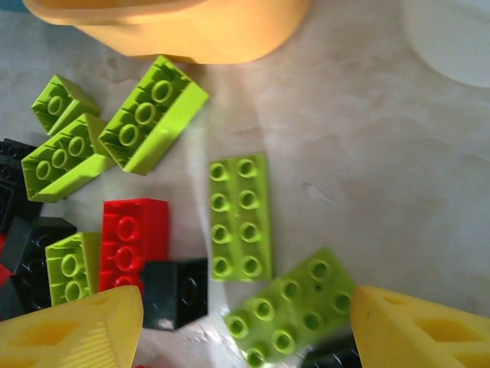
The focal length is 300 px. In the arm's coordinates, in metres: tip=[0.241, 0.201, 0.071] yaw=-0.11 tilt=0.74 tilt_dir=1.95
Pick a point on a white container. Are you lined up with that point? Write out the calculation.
White container: pixel (446, 31)
Spot straight below the gripper: (288, 282)
Offset right in the picture ≈ 0.075 m
Offset up in the picture ≈ 0.112 m
Picture right, in the arm's axes = (cos(yaw), sin(yaw)) = (cos(-0.11), sin(-0.11)) = (0.994, -0.110)
Picture up, in the arm's axes = (-sin(yaw), cos(yaw)) = (0.110, 0.994)
Move = offset right × picture right + offset up × picture up = 0.075 × (0.994, -0.110) + 0.112 × (0.110, 0.994) = (0.087, 0.103) m
Target = tip + move = (0.241, 0.201) + (0.087, 0.103) = (0.328, 0.304) m
Length of the move = √(0.087² + 0.103²) = 0.135 m
Lined up (within 0.02 m)? 0.135 ≥ 0.02, so no
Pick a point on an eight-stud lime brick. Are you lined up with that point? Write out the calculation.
Eight-stud lime brick: pixel (305, 303)
Spot straight below the gripper: (288, 282)
Offset right in the picture ≈ 0.007 m
Offset up in the picture ≈ -0.009 m
Picture right, in the arm's axes = (cos(yaw), sin(yaw)) = (cos(-0.11), sin(-0.11)) = (0.994, -0.110)
Picture up, in the arm's axes = (-sin(yaw), cos(yaw)) = (0.110, 0.994)
Move = offset right × picture right + offset up × picture up = 0.007 × (0.994, -0.110) + (-0.009) × (0.110, 0.994) = (0.006, -0.010) m
Target = tip + move = (0.241, 0.201) + (0.006, -0.010) = (0.247, 0.191) m
Length of the move = √(0.006² + (-0.010)²) = 0.012 m
Lined up (within 0.02 m)? 0.012 < 0.02, so yes
